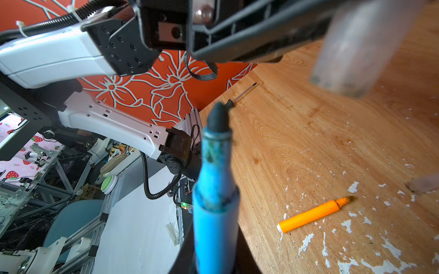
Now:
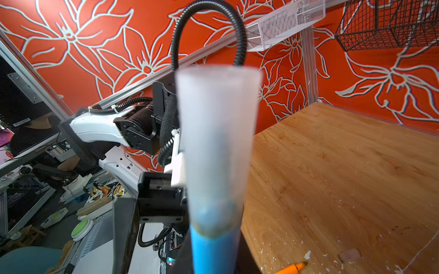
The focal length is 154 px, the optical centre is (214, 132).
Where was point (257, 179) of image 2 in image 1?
[277, 107]
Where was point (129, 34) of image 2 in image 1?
out of view
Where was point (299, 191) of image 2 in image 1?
[339, 110]
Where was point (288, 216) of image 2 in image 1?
[322, 143]
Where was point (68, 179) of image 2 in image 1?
[89, 143]
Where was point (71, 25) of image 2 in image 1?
out of view
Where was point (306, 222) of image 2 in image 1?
[351, 146]
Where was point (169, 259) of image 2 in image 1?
on the gripper
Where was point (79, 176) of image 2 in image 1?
[98, 139]
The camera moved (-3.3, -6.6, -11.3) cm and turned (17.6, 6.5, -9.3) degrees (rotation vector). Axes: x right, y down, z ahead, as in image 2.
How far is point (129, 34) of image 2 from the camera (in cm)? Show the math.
In image 1: out of view, so can't triangulate
Depth ≈ 55.2 cm
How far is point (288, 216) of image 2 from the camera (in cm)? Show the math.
In image 1: (322, 143)
Lens distortion: small, but non-square pixels can throw off triangulation
Depth ≈ 41.5 cm
